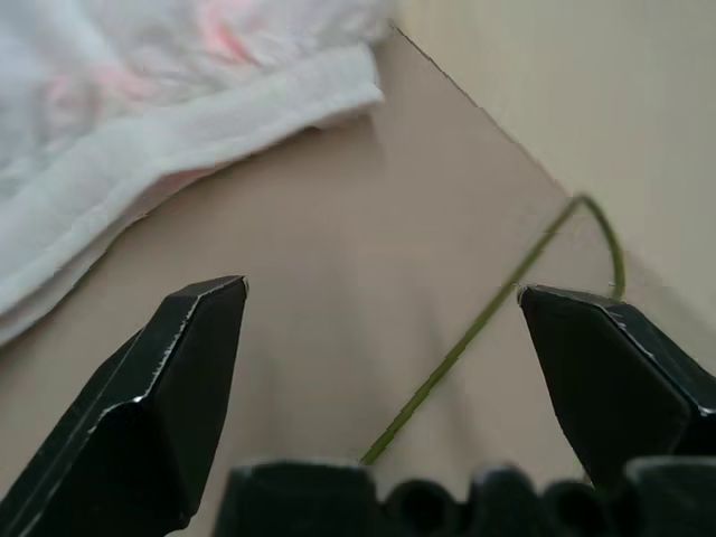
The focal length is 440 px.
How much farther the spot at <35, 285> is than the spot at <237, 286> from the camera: 0.047 meters.
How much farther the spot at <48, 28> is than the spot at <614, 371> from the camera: 0.106 meters.
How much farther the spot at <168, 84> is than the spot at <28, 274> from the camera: 0.041 meters.
